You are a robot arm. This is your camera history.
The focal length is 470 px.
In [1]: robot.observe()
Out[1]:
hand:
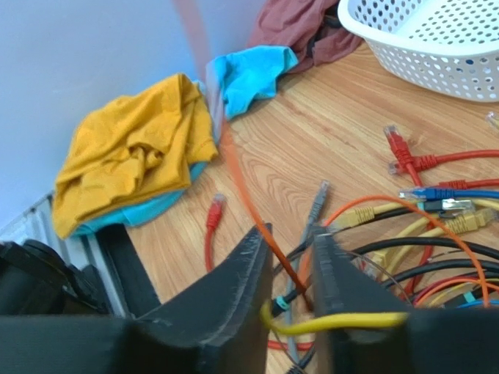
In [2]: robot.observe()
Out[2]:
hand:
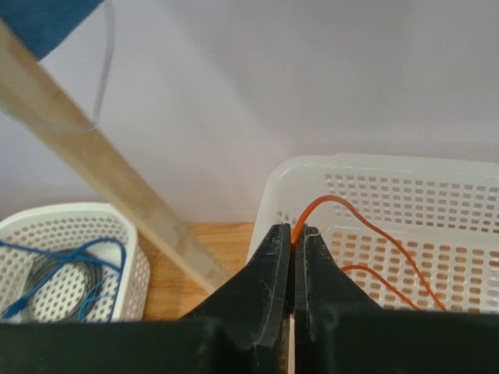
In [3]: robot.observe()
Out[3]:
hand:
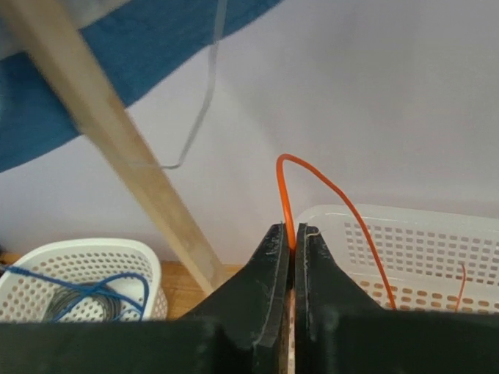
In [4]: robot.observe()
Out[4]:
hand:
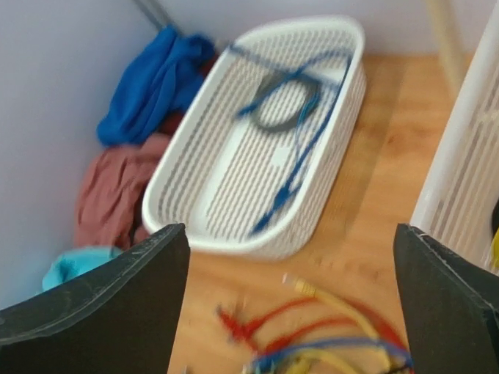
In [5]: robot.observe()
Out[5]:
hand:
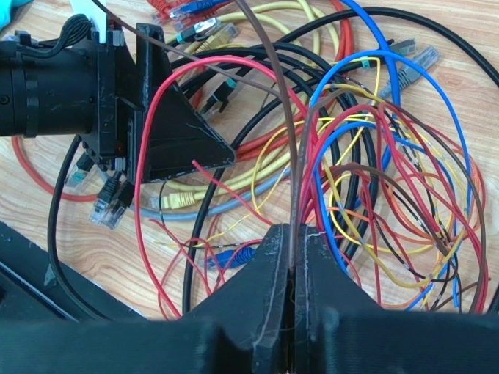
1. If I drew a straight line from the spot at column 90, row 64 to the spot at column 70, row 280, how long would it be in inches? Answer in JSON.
{"answer_in": 8.5}
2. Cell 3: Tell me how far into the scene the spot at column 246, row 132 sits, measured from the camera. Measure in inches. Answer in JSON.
{"answer_in": 18.3}
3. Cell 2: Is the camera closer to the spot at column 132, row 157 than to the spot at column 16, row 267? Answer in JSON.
{"answer": true}
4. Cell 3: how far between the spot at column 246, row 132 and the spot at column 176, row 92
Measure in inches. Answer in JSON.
{"answer_in": 3.0}
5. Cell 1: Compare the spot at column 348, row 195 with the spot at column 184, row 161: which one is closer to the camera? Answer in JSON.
{"answer": "spot at column 348, row 195"}
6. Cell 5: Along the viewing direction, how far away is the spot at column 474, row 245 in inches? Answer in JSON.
{"answer_in": 11.3}
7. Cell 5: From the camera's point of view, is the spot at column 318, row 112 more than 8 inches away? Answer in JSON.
{"answer": true}
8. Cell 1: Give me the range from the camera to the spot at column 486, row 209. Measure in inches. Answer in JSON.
{"answer_in": 14.0}
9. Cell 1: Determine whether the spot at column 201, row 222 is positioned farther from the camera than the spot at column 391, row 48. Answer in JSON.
{"answer": true}
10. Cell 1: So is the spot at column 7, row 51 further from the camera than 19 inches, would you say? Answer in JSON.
{"answer": true}
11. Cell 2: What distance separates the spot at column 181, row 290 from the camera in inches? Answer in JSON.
{"answer_in": 23.8}
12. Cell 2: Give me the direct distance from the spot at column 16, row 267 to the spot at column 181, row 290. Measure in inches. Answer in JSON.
{"answer_in": 9.6}
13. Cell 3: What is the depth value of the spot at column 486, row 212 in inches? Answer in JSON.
{"answer_in": 18.4}
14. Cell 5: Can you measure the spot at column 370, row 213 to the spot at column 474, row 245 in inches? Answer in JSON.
{"answer_in": 2.8}
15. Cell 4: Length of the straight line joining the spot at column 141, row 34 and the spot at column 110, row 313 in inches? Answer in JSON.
{"answer_in": 32.9}
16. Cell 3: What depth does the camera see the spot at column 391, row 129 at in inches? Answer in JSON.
{"answer_in": 16.4}
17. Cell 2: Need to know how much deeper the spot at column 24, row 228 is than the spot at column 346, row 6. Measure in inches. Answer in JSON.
{"answer_in": 12.8}
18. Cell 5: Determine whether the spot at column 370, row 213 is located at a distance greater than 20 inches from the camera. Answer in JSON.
{"answer": false}
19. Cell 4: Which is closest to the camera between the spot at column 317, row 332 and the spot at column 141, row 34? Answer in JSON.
{"answer": "spot at column 317, row 332"}
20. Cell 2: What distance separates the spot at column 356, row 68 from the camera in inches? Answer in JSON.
{"answer_in": 14.7}
